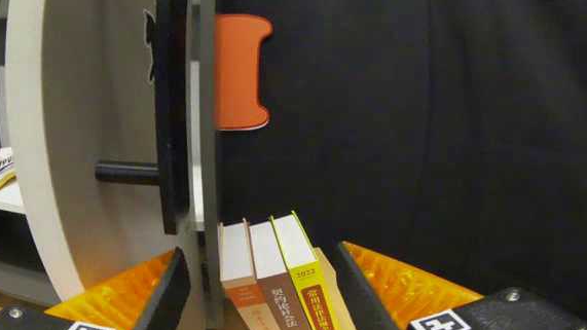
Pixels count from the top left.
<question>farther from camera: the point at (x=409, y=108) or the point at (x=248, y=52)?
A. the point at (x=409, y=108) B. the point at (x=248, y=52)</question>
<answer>A</answer>
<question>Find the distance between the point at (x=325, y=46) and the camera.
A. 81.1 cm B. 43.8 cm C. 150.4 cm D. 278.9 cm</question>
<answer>A</answer>
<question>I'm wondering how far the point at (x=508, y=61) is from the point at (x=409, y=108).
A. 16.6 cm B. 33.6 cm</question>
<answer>B</answer>
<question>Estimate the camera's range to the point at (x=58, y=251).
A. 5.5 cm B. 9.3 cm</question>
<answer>B</answer>
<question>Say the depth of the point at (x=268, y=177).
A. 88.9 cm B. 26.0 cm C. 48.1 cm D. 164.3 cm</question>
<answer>A</answer>
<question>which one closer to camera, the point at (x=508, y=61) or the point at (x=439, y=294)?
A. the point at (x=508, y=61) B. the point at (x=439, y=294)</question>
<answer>B</answer>
